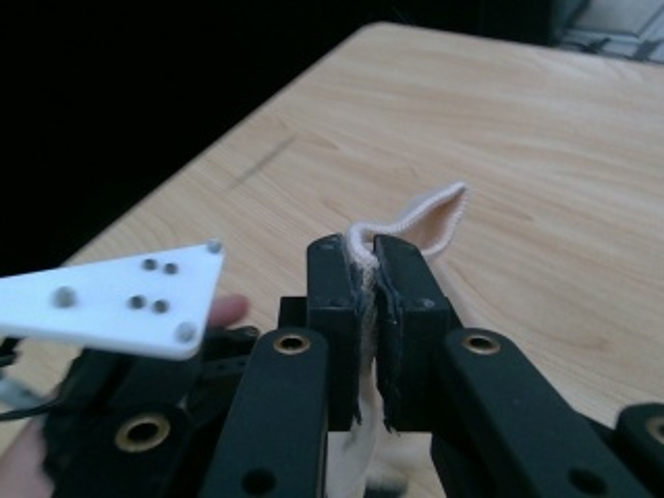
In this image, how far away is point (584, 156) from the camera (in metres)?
0.32

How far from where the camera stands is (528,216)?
11.78 inches

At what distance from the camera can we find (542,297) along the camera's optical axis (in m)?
0.26

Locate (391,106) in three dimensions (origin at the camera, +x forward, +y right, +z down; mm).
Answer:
(415, 54, -131)

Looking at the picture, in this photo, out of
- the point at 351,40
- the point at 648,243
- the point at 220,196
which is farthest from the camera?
the point at 351,40

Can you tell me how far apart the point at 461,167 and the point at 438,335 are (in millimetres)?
294

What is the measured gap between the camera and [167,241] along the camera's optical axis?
1.252ft

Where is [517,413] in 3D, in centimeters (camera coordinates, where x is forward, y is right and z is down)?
(5.5, 2.3, 2.0)

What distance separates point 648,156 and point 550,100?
91 mm

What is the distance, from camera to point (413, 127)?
388 mm

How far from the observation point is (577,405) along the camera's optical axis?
22.1 cm

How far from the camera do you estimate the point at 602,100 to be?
0.35 meters

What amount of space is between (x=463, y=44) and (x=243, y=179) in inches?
10.09

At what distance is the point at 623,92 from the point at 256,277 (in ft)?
1.02

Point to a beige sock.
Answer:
[428, 218]

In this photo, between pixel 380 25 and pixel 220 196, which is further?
pixel 380 25

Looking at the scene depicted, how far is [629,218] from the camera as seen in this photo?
27.8 cm

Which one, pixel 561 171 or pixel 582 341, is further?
pixel 561 171
